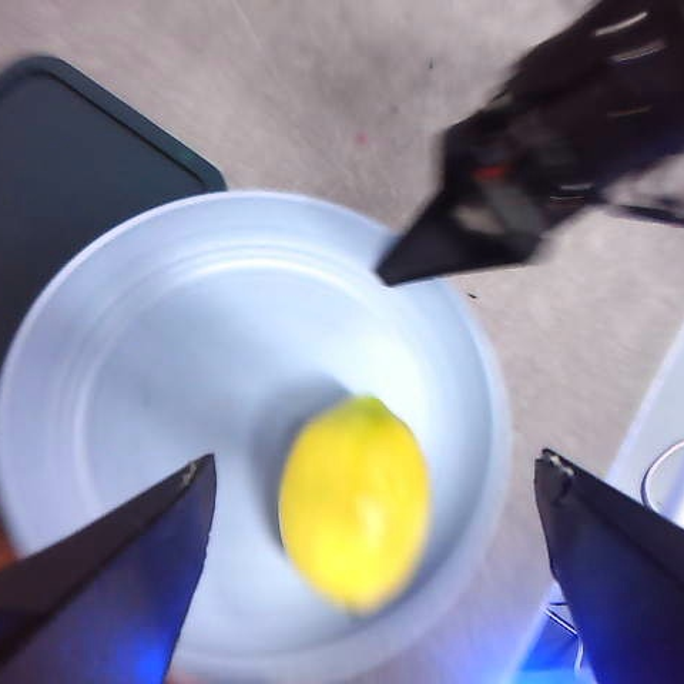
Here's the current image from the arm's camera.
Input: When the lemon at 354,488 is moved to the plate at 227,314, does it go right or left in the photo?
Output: left
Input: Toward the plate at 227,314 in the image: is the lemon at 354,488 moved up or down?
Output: up
